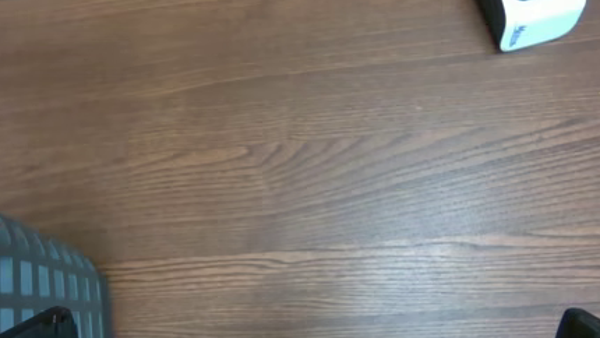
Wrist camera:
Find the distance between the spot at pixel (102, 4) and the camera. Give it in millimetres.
It's about 618 mm away.
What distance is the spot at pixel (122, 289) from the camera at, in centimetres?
49.3 cm, roughly.
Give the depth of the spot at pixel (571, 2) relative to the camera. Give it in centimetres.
I'd say 47.2 cm.
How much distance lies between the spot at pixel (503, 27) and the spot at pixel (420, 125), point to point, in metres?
Estimated: 0.139 m.
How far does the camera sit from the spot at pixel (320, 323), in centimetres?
Approximately 45.9 cm.
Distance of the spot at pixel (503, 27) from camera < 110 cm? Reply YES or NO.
YES
